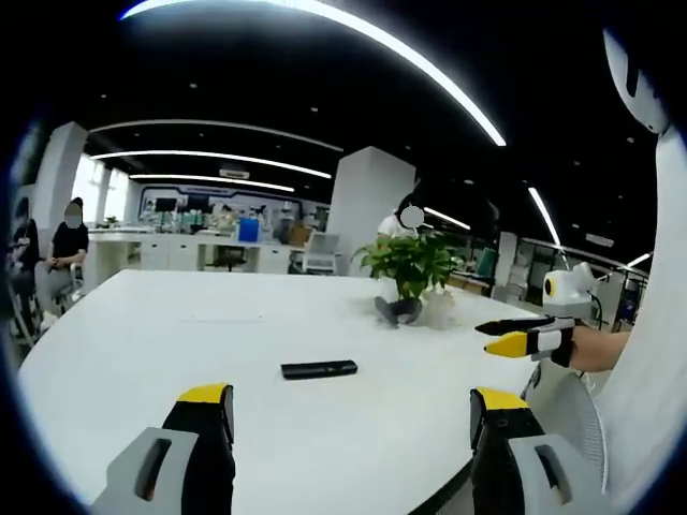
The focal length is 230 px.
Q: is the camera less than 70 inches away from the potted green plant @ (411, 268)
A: Yes
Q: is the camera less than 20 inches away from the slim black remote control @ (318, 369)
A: Yes
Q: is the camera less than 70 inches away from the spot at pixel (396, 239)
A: Yes
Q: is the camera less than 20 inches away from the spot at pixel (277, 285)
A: No
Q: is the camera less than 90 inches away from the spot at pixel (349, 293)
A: Yes
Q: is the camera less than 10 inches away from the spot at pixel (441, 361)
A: No
